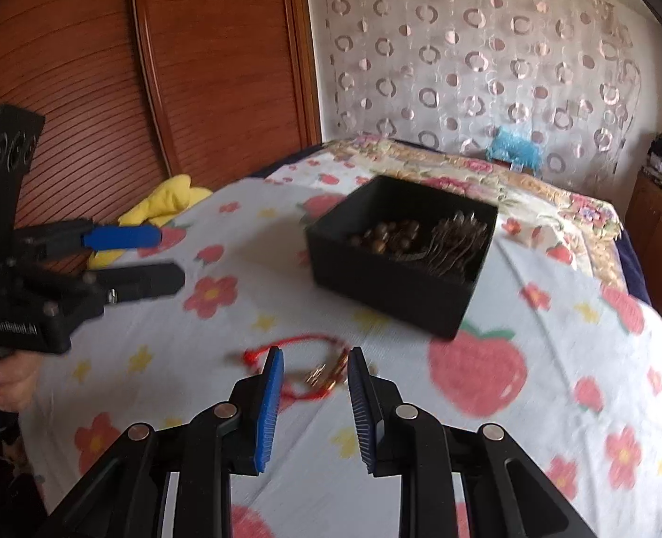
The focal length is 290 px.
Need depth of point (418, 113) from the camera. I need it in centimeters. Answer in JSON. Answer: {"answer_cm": 175.7}
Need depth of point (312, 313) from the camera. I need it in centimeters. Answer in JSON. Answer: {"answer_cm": 22.4}
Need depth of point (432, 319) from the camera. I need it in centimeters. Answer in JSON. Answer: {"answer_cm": 18.8}
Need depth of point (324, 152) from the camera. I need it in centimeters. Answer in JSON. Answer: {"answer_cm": 117.0}
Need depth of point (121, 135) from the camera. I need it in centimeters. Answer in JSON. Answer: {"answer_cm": 61.2}
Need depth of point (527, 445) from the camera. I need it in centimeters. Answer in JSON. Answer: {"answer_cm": 12.4}
